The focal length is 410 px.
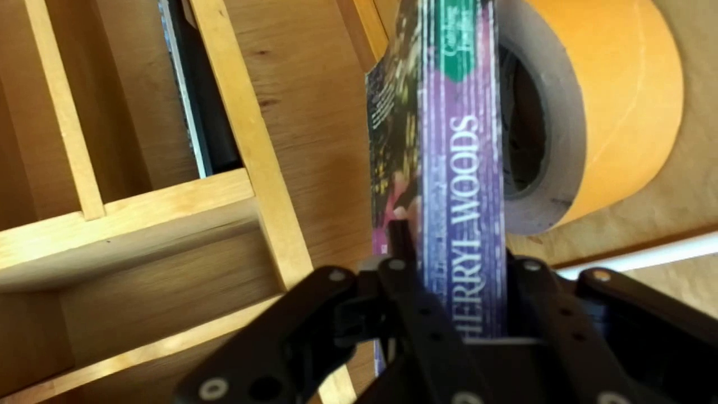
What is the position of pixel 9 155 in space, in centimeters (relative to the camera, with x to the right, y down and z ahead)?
(-26.9, -3.6, 31.4)

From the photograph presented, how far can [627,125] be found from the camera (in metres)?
0.154

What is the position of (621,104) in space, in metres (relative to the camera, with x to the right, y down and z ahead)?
(0.095, -0.036, 0.150)

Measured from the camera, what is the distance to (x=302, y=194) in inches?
14.76

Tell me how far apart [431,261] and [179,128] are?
306 millimetres

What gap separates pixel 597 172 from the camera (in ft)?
0.523

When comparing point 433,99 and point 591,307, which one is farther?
point 433,99

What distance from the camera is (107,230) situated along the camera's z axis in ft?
0.678

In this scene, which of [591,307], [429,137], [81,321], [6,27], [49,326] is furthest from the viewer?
[6,27]

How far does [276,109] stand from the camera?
38.3 cm

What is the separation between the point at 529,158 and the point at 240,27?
0.297 meters

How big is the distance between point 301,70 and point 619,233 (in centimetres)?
30.3

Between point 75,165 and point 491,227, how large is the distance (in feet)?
0.670

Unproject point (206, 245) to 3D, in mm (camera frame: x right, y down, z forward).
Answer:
(-131, 35, 346)

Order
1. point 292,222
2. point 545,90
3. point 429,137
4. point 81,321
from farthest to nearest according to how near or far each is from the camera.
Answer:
point 81,321 > point 292,222 > point 545,90 > point 429,137

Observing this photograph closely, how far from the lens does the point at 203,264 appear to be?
34.3cm

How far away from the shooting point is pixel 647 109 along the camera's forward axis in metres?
0.154

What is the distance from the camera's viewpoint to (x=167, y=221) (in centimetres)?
21.6

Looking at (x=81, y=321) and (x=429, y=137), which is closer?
(x=429, y=137)

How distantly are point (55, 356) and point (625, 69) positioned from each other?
1.232ft

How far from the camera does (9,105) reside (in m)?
0.335

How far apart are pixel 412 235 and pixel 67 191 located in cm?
32.1

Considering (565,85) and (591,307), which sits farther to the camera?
(565,85)
